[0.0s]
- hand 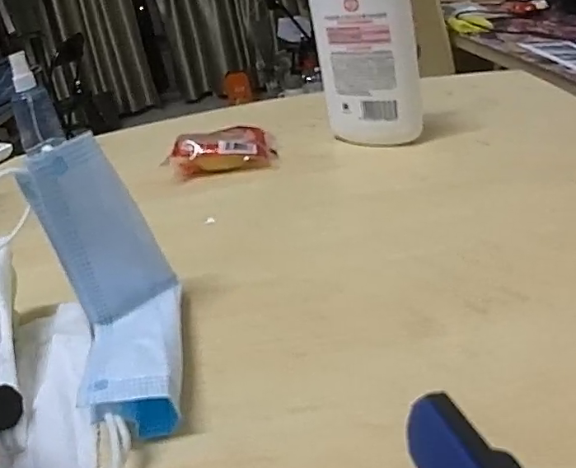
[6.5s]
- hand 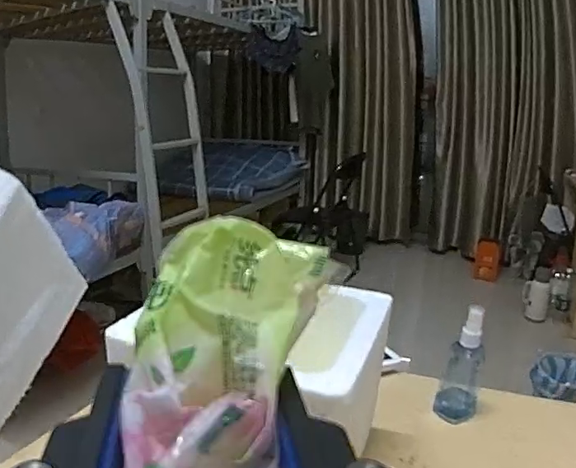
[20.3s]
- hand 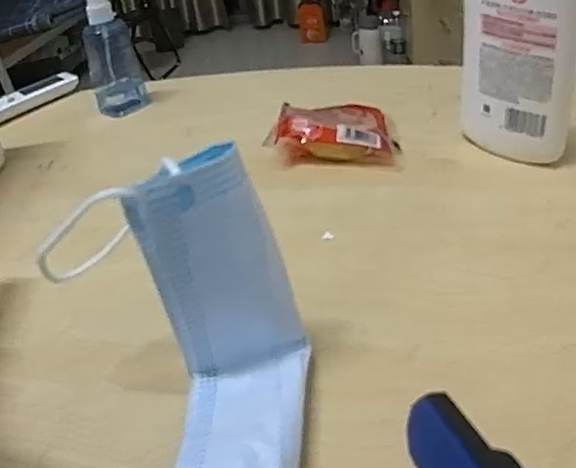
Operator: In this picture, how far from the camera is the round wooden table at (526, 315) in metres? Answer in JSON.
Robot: {"value_m": 0.21}
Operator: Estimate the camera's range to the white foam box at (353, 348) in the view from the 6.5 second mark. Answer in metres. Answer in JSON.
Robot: {"value_m": 0.33}
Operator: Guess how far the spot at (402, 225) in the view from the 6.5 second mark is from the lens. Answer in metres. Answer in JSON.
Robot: {"value_m": 3.71}
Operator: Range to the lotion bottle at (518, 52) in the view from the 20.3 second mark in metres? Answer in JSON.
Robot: {"value_m": 0.27}
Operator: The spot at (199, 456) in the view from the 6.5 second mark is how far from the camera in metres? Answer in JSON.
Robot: {"value_m": 0.09}
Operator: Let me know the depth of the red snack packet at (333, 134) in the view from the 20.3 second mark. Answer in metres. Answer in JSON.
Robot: {"value_m": 0.31}
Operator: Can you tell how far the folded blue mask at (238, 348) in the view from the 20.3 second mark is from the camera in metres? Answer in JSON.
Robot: {"value_m": 0.18}
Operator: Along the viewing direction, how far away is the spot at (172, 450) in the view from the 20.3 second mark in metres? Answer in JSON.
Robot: {"value_m": 0.17}
